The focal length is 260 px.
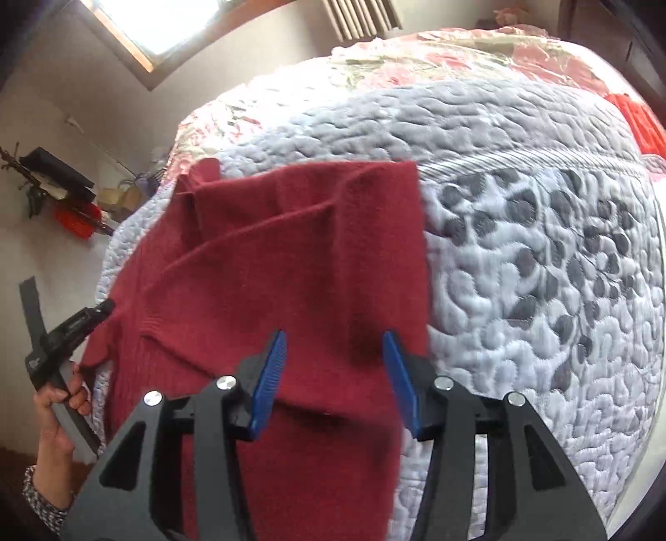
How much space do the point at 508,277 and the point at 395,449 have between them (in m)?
0.14

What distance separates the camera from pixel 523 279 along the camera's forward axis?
0.467 feet

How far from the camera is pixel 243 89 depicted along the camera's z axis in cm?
93.3

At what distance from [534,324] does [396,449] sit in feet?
0.43

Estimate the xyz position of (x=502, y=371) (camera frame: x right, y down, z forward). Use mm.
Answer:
(115, 64, 140)

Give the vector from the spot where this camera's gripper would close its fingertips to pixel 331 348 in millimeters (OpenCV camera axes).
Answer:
(-3, 19, 67)

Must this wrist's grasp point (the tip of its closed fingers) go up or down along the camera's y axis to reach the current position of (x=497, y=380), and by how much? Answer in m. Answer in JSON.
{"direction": "down", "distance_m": 0.033}

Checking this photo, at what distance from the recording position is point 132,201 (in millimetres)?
1829

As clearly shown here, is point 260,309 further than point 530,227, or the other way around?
point 260,309

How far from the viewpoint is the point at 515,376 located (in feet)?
0.44

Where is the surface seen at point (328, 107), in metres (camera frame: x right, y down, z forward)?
(-0.006, -0.193, 0.245)

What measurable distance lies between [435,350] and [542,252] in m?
0.11

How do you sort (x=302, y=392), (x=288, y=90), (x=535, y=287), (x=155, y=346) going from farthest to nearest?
1. (x=288, y=90)
2. (x=155, y=346)
3. (x=302, y=392)
4. (x=535, y=287)

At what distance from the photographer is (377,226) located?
0.17m

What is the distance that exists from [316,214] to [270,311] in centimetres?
9.6

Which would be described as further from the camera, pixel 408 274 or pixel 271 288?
pixel 271 288

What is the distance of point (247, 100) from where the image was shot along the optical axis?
883 millimetres

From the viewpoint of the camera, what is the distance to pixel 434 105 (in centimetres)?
18.1

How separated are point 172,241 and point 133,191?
241.3 centimetres

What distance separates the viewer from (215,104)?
99.0 cm

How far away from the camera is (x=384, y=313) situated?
168 millimetres

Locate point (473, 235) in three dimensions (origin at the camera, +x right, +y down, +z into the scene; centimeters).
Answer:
(9.5, -2.9, 15.6)

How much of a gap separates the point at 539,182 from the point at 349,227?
157 millimetres

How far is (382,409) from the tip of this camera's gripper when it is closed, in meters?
0.08

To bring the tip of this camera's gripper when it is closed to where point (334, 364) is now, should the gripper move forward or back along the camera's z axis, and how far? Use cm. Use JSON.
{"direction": "forward", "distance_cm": 6.4}

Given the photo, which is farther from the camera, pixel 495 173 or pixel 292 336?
pixel 292 336

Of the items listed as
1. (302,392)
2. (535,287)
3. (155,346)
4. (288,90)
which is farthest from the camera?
(288,90)
